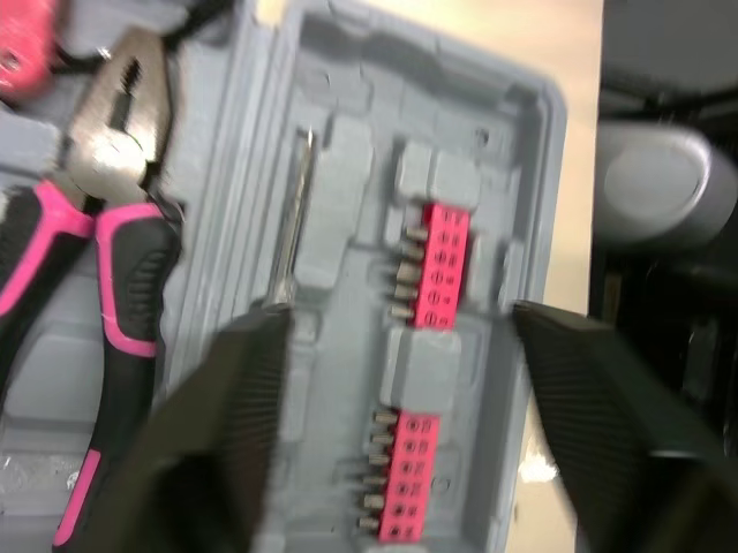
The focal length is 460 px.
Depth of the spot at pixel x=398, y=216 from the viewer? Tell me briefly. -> Close to 0.163 meters.
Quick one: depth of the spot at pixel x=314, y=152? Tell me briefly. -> 0.152 meters, roughly.
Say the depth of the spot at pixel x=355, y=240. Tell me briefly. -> Estimated at 0.159 meters.
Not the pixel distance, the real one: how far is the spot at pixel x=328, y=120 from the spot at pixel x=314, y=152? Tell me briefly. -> Roughly 0.013 meters in a straight line.
